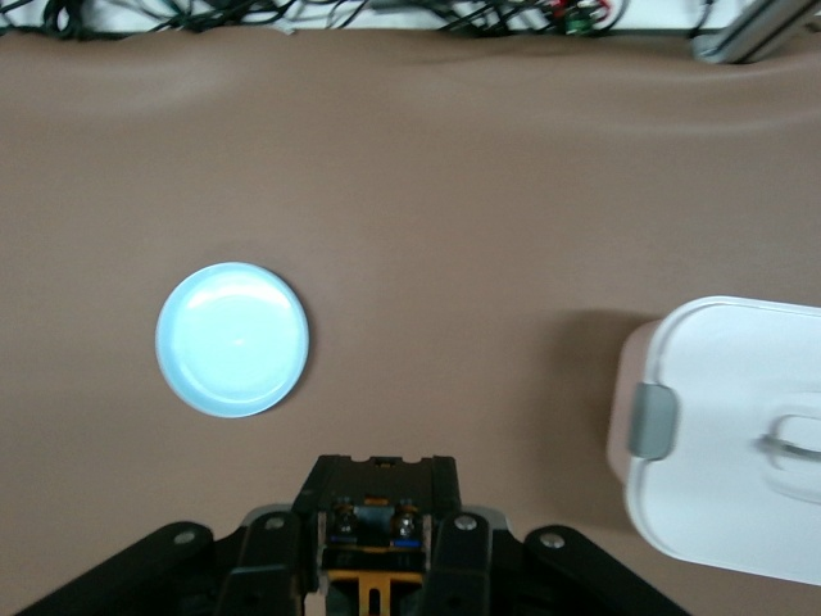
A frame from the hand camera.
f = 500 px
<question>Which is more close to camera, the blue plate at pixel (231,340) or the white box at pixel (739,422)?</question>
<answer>the white box</answer>
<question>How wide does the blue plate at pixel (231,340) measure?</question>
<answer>0.190 meters</answer>
